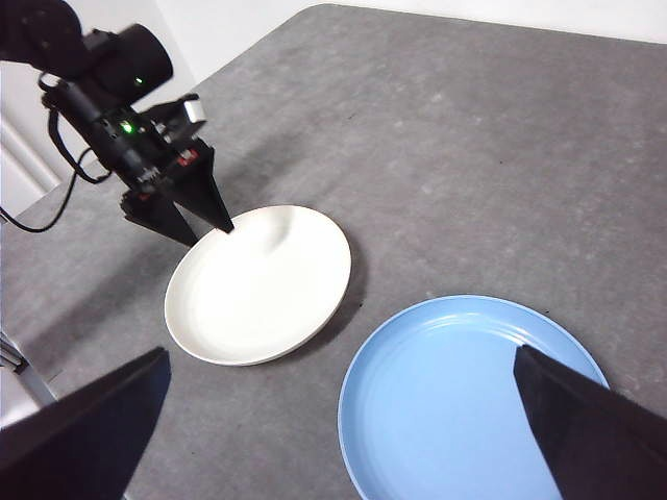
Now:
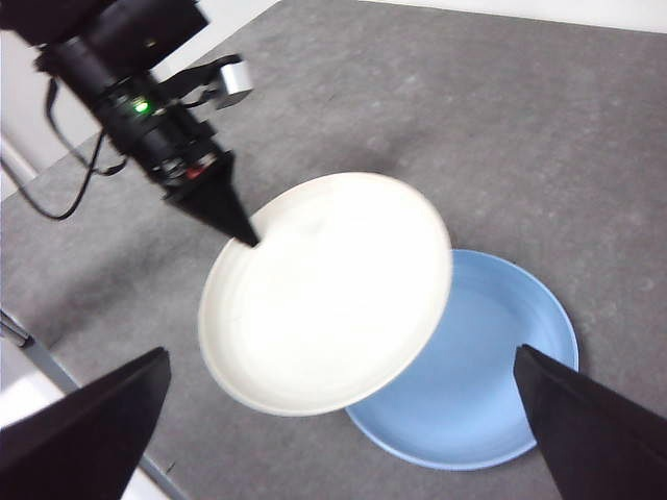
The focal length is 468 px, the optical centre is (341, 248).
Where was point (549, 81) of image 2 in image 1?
[588, 103]
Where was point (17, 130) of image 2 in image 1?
[39, 137]
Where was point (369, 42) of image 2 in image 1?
[393, 55]
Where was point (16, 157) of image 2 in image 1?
[38, 164]
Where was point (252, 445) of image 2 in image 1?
out of view
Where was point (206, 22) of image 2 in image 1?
moved
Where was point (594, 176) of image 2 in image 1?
[638, 214]
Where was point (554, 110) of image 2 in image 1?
[594, 136]
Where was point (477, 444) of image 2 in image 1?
out of view
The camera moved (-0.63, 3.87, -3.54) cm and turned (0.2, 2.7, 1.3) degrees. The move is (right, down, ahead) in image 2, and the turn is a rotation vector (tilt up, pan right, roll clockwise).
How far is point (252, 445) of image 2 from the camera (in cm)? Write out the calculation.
Match in image 1: out of view, so can't triangulate
Depth by eye ≈ 39.7 cm
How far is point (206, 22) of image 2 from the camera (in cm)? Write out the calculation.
Match in image 1: it moved, so can't triangulate
Depth by eye ≈ 30.3 cm
